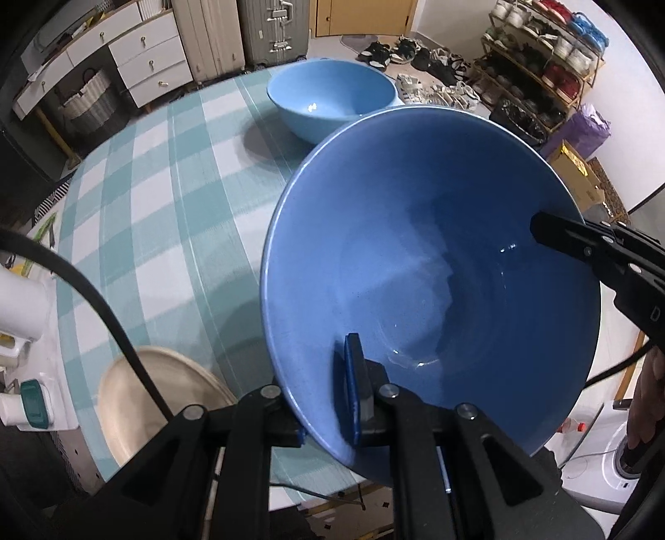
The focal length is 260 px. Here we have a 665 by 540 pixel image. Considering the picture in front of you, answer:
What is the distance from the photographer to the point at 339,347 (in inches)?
4.49

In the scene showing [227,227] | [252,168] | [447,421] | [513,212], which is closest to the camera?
[447,421]

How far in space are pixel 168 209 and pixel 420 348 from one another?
339 mm

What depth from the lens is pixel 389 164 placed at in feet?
0.381

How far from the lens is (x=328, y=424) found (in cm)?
7.5

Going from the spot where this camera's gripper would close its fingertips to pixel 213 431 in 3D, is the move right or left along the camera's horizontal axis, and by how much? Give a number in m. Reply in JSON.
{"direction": "left", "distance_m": 0.036}

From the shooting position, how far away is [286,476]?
0.674ft

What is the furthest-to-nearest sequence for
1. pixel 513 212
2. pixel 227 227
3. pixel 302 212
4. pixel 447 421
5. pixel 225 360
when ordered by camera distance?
pixel 227 227
pixel 225 360
pixel 513 212
pixel 302 212
pixel 447 421

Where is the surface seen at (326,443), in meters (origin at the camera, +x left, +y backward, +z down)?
(0.001, -0.069, 0.053)

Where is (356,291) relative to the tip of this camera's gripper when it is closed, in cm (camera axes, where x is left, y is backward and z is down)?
(-1.4, -0.6, -2.7)

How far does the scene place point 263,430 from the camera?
0.204 feet

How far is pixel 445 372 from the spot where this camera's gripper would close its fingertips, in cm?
8.3

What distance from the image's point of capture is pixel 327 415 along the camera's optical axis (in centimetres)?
7.9

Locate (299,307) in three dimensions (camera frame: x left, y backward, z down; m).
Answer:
(0.012, -0.095, 0.012)

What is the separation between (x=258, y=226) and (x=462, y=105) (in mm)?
1243

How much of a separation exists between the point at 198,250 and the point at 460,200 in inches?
10.73

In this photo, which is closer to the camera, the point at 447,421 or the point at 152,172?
the point at 447,421

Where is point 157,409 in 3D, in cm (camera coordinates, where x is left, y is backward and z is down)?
(19.3, -20.7, 14.8)

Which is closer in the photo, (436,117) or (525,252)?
(436,117)

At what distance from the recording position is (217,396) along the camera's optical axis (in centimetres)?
20.0

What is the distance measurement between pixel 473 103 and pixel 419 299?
144.6cm

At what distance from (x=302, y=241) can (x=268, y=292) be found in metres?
0.028

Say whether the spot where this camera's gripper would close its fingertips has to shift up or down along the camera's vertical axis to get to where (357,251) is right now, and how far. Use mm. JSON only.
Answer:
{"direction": "up", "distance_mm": 48}

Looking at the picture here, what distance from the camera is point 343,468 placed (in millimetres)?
213

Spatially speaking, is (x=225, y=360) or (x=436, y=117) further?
(x=225, y=360)

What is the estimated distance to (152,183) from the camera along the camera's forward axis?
300 mm

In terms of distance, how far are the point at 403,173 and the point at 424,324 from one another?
0.092 meters
